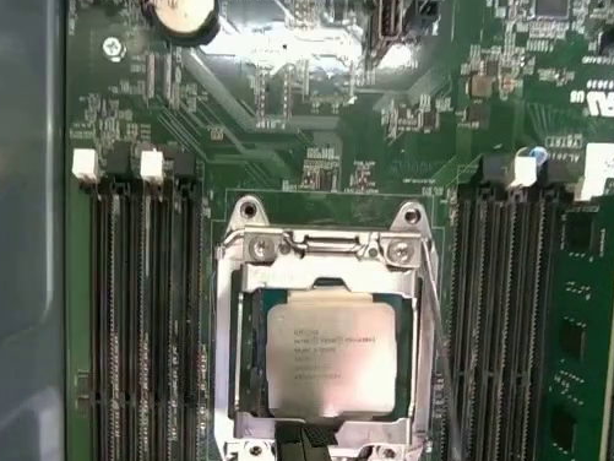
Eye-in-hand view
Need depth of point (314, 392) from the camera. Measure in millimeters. approximately 161 millimeters
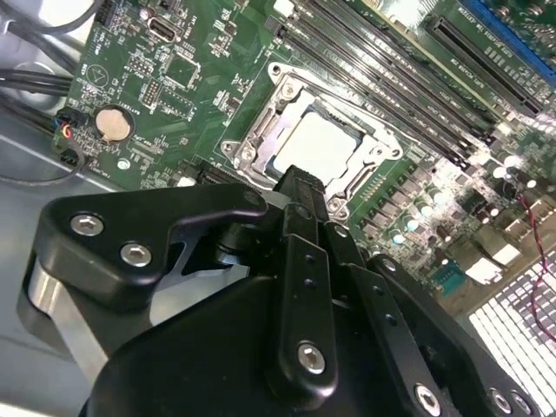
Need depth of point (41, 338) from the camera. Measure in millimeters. approximately 79 millimeters
